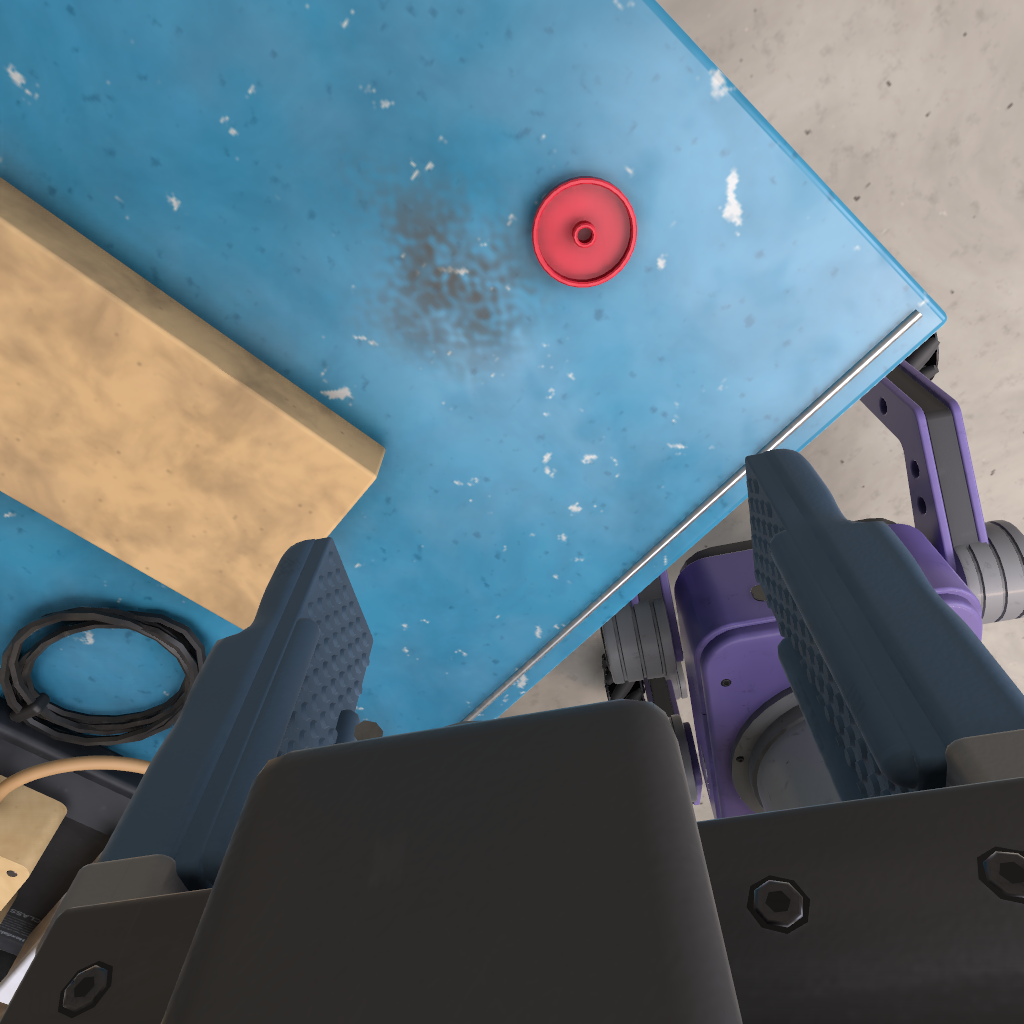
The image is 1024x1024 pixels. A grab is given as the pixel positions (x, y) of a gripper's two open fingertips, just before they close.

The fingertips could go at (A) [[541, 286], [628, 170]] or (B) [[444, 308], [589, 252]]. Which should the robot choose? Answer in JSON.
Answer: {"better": "A", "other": "slips"}

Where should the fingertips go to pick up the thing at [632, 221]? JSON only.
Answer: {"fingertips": [[510, 265], [660, 197]]}

